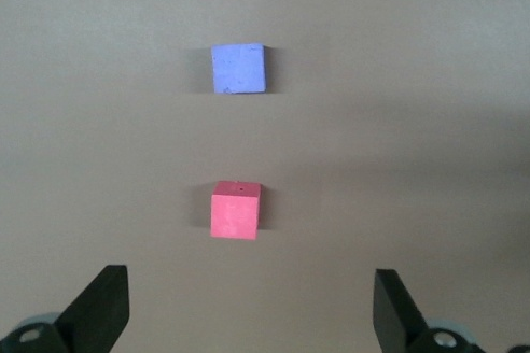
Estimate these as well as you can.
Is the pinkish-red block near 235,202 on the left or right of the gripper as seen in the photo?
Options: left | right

left

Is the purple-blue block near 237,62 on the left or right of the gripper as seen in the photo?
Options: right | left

left

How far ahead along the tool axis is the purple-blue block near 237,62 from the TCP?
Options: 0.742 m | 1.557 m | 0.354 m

0.354 m

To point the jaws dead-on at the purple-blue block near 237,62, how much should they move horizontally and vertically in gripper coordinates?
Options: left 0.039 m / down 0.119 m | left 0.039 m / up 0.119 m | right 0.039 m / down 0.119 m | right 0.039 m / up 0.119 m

left 0.039 m / up 0.119 m

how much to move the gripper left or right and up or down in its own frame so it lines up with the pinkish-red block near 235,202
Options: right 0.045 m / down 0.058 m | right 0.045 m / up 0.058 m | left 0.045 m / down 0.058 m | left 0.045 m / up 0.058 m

left 0.045 m / down 0.058 m

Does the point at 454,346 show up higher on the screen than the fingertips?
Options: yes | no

no

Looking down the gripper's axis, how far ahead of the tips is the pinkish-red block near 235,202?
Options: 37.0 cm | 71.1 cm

37.0 cm

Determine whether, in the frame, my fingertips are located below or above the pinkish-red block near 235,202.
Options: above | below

below

